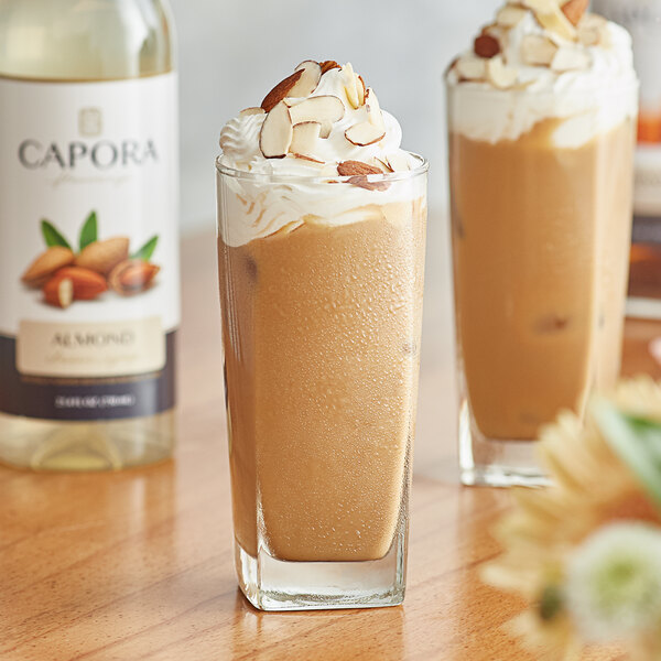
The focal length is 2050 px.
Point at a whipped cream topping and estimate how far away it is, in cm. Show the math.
Pixel: (310, 177)
Opposite edges: (221, 193), (418, 158)
Span in the image = √((418 − 221)² + (193 − 158)²) = 200 px
True span ≈ 7.0 cm
Distance = focal length × true span / span in the image = 2050 × 7.0 / 200 = 71.8 cm
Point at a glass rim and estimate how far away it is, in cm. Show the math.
Pixel: (322, 179)
Opposite edges: (218, 172), (427, 170)
Span in the image = √((427 − 218)² + (172 − 170)²) = 209 px
True span ≈ 7.3 cm
Distance = focal length × true span / span in the image = 2050 × 7.3 / 209 = 71.6 cm
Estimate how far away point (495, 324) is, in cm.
87.7
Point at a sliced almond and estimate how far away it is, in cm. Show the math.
Pixel: (318, 110)
Opposite edges: (290, 112), (343, 107)
Span in the image = √((343 − 290)² + (112 − 107)²) = 53 px
True span ≈ 1.9 cm
Distance = focal length × true span / span in the image = 2050 × 1.9 / 53 = 73.5 cm
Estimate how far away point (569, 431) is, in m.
0.552
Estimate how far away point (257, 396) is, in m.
0.734
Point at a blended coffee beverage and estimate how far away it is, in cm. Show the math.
Pixel: (320, 321)
Opposite edges: (320, 65), (320, 603)
Span in the image = 603 − 65 = 538 px
True span ≈ 19.1 cm
Distance = focal length × true span / span in the image = 2050 × 19.1 / 538 = 72.8 cm
